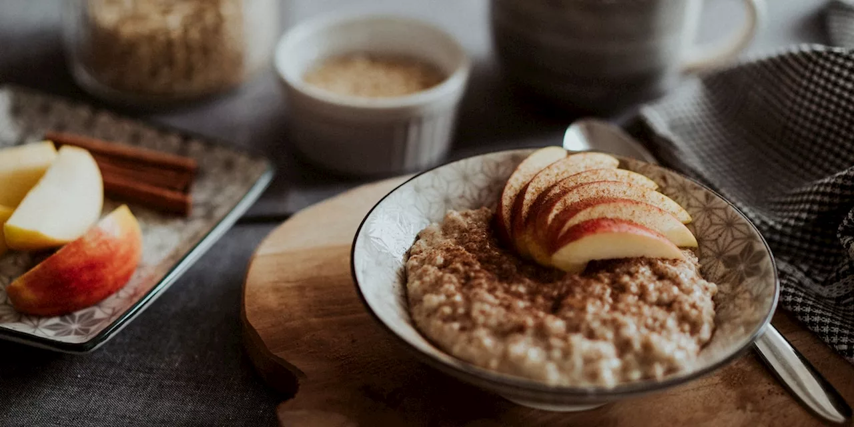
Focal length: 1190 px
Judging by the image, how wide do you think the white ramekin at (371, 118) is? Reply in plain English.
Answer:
The real width of the white ramekin at (371, 118) is roughly 8.7 cm.
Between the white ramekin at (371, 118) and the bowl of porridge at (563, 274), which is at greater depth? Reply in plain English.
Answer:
Between the white ramekin at (371, 118) and the bowl of porridge at (563, 274), the greater distance from the camera belongs to the white ramekin.
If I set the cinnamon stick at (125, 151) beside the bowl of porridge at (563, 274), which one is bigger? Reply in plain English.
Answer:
Looking at the cinnamon stick at (125, 151) and the bowl of porridge at (563, 274), the one that is larger in reality is the bowl of porridge.
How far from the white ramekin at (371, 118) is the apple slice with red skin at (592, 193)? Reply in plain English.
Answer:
Measured point to point, the apple slice with red skin at (592, 193) and the white ramekin at (371, 118) are 14.7 cm apart.
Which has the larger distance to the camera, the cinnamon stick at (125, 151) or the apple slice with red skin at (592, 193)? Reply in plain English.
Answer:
Of the cinnamon stick at (125, 151) and the apple slice with red skin at (592, 193), the more distant from the viewpoint is the cinnamon stick.
